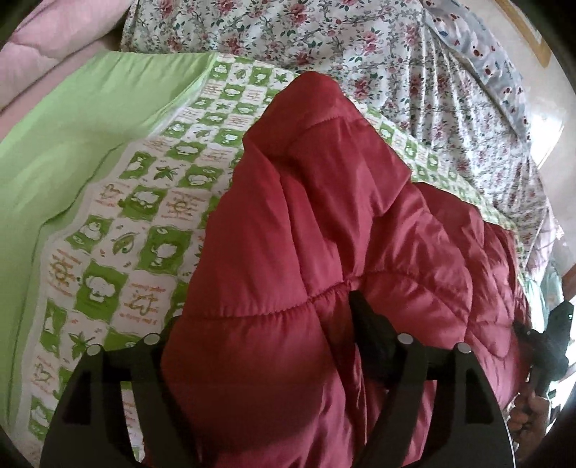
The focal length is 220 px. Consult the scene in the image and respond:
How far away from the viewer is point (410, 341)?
0.066m

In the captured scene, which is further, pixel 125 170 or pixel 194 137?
pixel 194 137

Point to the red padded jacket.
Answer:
[324, 223]

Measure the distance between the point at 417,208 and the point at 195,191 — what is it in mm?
200

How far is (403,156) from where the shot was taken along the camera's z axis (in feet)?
1.342

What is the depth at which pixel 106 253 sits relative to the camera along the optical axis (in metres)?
0.143

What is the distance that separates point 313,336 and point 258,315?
0.081 feet

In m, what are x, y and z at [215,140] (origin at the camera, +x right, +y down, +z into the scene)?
(-0.082, -0.125, 0.268)

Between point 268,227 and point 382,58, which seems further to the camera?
point 382,58

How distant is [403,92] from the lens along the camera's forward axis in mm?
341

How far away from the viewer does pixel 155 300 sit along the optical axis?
0.143 metres

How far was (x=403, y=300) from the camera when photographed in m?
0.103

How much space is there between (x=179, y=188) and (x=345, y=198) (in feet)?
0.544

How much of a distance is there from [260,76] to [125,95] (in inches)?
10.32

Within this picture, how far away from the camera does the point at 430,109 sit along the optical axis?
35.8cm

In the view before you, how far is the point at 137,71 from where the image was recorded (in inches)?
11.57

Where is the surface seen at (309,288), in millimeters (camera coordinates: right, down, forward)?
(13, 23, 93)

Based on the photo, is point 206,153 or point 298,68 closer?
point 206,153
